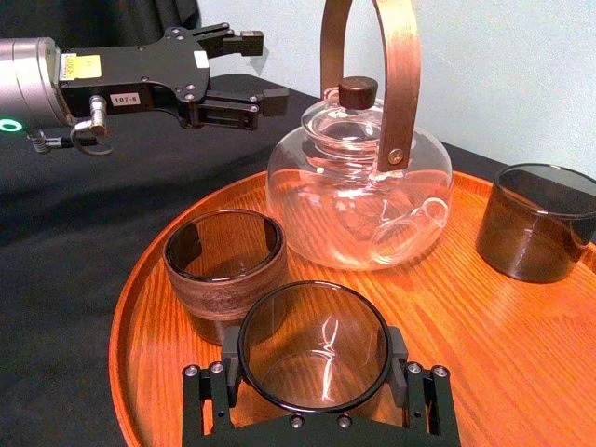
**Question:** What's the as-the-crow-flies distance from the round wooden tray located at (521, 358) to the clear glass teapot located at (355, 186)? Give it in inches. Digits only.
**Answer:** 5.5

